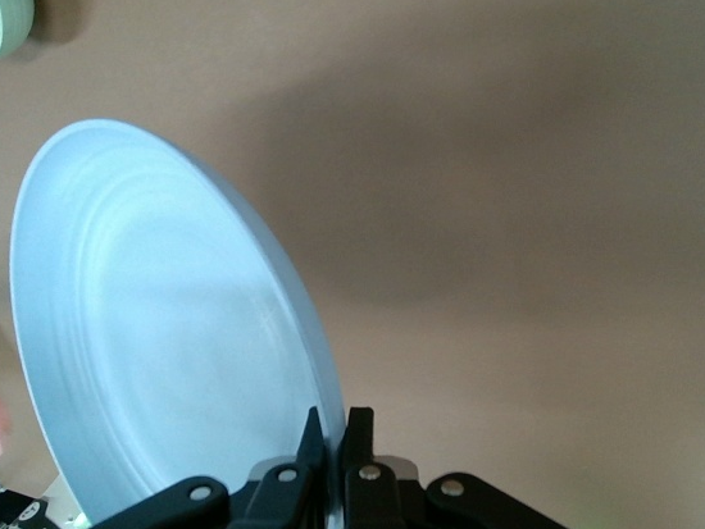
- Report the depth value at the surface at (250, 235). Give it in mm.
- 140 millimeters
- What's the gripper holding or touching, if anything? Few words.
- The rim of a light blue plate
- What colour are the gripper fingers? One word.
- Black
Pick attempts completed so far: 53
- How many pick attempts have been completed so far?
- 53 pick attempts have been completed so far.
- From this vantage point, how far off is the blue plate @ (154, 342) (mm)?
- 221 millimeters
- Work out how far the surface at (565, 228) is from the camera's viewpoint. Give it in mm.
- 357 millimeters
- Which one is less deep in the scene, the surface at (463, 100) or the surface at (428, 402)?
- the surface at (463, 100)
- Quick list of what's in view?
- Light blue plate, black gripper, beige surface, part of a mint-green object
